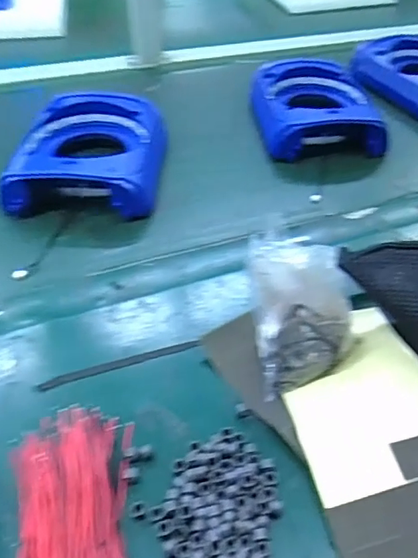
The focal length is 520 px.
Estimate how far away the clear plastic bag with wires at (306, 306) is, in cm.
44.5
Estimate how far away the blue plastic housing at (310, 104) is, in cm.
78.6
